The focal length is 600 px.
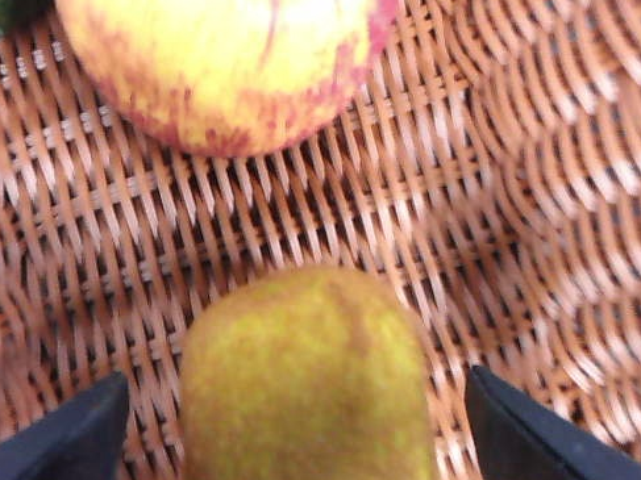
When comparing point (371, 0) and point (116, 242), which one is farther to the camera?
point (116, 242)

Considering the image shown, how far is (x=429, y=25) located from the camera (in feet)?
0.568

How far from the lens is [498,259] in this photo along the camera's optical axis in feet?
0.552

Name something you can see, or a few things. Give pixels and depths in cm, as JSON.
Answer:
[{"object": "kiwi", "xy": [311, 420], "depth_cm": 11.0}, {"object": "basket", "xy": [527, 188], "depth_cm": 16.1}]

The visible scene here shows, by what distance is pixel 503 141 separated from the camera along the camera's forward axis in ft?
0.535

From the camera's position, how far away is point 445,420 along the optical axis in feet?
0.528

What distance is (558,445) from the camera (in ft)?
0.294

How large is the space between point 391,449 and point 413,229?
0.233 ft

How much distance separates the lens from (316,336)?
11.4cm

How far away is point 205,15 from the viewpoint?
0.102m

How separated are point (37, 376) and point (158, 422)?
0.033 metres

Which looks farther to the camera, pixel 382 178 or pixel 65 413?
pixel 382 178

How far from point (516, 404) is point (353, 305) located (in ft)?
0.112

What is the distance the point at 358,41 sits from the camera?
0.113m

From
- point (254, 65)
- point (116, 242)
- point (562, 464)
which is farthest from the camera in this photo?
point (116, 242)

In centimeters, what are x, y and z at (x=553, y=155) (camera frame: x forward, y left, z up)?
(15.2, -5.8, 2.1)

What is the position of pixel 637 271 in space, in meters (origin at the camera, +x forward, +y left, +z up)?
(0.140, -0.072, -0.007)

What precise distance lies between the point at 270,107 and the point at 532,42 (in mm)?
74
